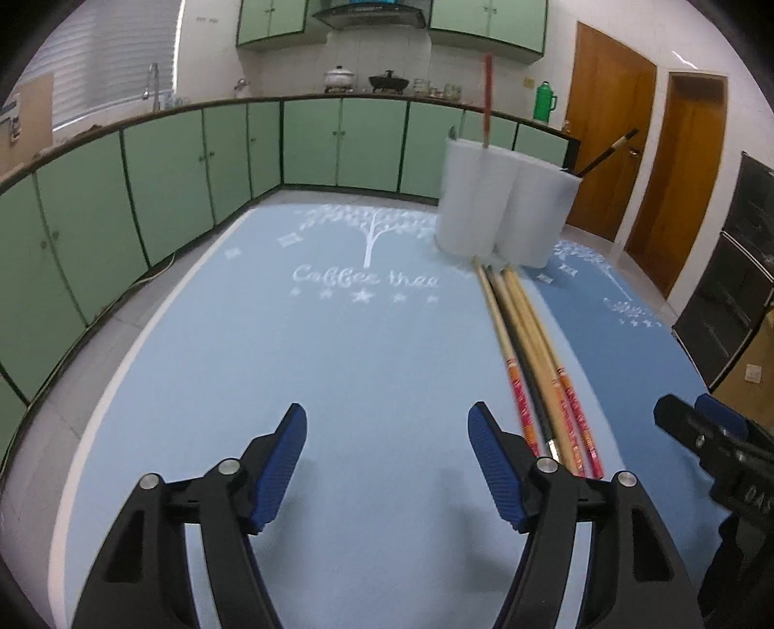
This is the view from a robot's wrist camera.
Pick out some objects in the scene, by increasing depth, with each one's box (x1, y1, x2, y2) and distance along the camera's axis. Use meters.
- green cabinet: [123, 111, 214, 265], 0.946 m
- green cabinet: [204, 105, 252, 223], 1.272 m
- green thermos: [533, 81, 557, 124], 1.338 m
- green cabinet: [514, 124, 569, 166], 1.525 m
- green cabinet: [460, 110, 518, 150], 1.534 m
- green cabinet: [248, 101, 281, 197], 1.535 m
- white cooking pot: [325, 66, 354, 89], 1.619 m
- green cabinet: [400, 102, 462, 198], 1.631 m
- green cabinet: [337, 98, 407, 192], 1.726 m
- green cabinet: [283, 99, 342, 186], 1.754 m

